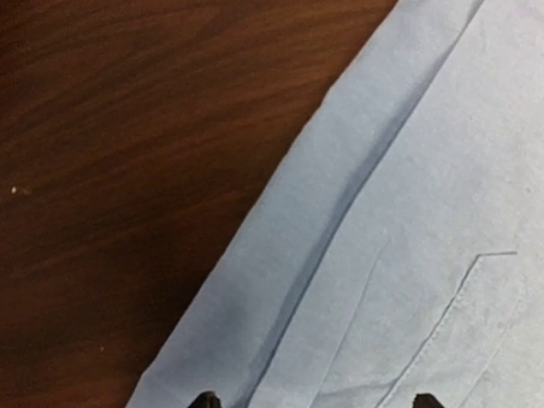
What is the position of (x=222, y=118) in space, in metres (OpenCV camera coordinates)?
(-0.023, -0.038, 0.179)

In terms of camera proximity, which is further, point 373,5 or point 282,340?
point 373,5

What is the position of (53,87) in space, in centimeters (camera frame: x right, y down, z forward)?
(-11.6, -6.1, 18.7)

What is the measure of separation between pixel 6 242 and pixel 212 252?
0.109 m

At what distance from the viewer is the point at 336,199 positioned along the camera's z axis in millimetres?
170

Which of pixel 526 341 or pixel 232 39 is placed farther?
pixel 232 39

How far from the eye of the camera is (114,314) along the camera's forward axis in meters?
0.167

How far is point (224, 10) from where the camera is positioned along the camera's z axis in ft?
0.621

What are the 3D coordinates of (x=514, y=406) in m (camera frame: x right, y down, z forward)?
(0.110, 0.095, 0.147)

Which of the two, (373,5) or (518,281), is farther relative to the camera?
(373,5)

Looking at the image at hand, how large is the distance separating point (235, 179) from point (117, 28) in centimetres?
10.7

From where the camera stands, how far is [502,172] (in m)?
0.167

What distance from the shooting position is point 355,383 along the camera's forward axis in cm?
15.7

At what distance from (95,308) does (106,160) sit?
0.068 m

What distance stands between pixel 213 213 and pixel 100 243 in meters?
0.055

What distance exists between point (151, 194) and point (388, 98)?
11.6 cm

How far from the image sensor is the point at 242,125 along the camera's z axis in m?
0.178

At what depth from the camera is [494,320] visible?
15.6 centimetres

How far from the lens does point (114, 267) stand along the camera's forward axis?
17.0 centimetres

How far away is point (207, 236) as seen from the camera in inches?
6.73

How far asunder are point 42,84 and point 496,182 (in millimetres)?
234
